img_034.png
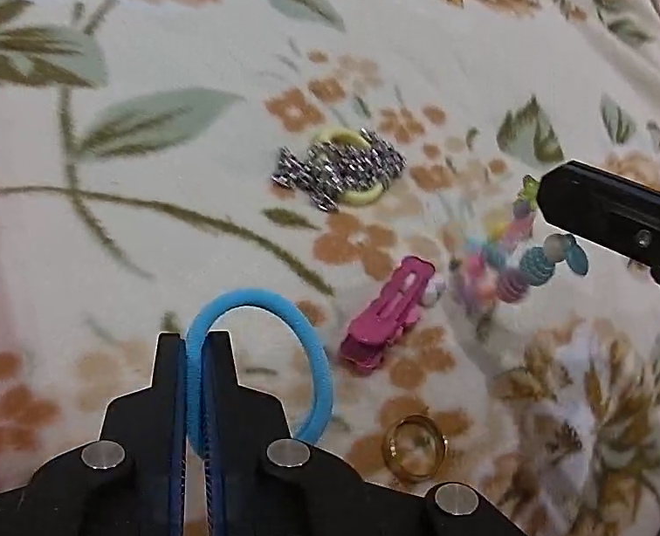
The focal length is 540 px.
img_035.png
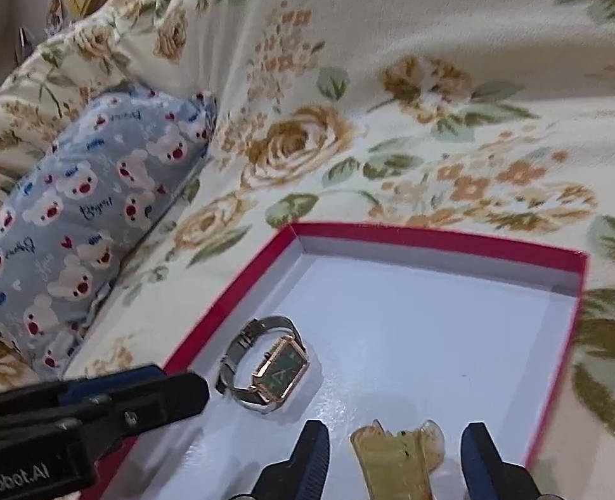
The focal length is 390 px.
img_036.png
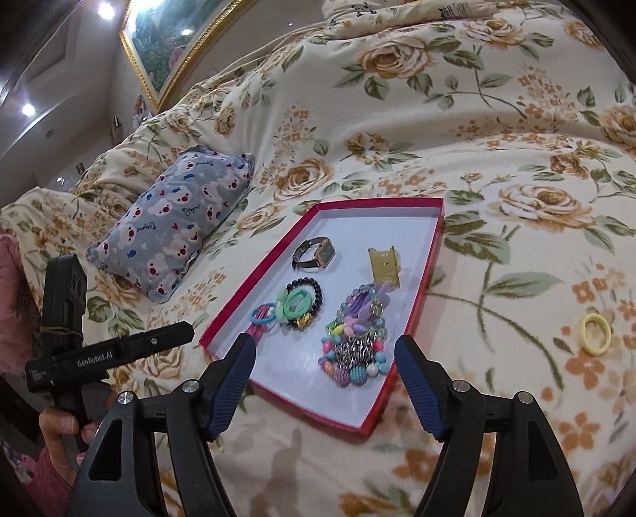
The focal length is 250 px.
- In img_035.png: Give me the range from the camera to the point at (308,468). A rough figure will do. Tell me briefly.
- Somewhere near 9 centimetres.
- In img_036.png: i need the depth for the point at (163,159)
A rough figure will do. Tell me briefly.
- 71 centimetres from the camera.
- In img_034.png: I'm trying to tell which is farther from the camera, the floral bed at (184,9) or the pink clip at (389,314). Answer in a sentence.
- My answer is the floral bed.
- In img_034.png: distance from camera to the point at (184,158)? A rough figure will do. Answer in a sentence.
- I'd estimate 22 centimetres.
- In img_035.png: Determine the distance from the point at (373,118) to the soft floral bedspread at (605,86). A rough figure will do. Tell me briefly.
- Just about 26 centimetres.
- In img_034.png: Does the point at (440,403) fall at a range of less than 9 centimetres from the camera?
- No.
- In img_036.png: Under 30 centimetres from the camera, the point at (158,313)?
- No.
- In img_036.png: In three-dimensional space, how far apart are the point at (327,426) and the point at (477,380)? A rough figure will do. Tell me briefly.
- About 11 centimetres apart.
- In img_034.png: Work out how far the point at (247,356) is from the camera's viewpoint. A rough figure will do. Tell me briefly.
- Estimated at 18 centimetres.
